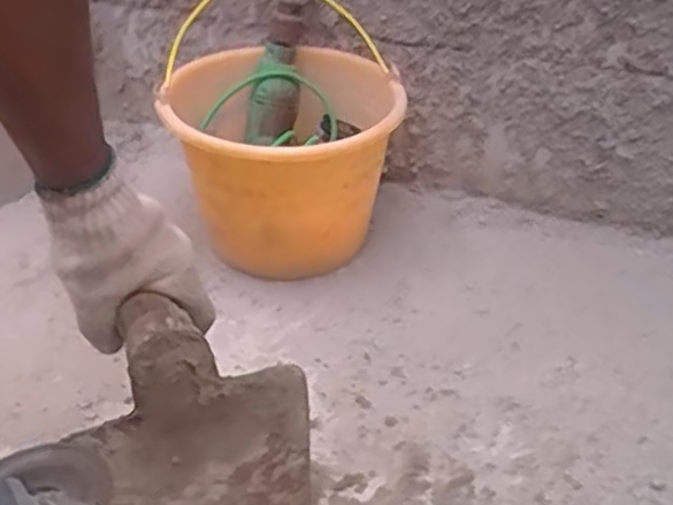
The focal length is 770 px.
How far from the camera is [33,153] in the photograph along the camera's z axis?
49.4 centimetres

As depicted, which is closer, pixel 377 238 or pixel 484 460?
pixel 484 460

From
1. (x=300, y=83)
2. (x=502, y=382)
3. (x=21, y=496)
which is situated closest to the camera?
(x=21, y=496)

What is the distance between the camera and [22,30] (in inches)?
16.84

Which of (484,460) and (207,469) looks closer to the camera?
(207,469)

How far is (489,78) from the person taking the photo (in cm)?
94.2

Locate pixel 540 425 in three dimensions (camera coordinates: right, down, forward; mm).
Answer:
(200, 169, 746)

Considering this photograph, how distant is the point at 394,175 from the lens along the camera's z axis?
108.8 cm

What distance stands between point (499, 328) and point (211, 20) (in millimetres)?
584

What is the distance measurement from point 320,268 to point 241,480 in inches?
15.59

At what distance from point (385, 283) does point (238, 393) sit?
1.525 ft

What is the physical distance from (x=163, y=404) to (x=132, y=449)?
0.044 m

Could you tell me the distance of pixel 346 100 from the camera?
0.980 m

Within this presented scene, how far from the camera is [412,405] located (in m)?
0.775

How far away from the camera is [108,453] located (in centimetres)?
50.9

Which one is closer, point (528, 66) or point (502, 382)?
point (502, 382)

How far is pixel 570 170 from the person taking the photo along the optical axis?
0.967 meters

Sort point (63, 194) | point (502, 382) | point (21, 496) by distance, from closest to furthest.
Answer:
point (21, 496) < point (63, 194) < point (502, 382)

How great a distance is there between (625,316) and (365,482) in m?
0.364

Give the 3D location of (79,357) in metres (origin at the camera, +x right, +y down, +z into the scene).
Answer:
(-0.277, 0.114, 0.848)

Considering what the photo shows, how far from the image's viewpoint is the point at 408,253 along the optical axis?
3.317 feet

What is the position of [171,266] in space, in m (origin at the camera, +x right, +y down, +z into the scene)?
(-0.112, 0.010, 0.536)

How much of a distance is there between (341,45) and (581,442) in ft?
1.934
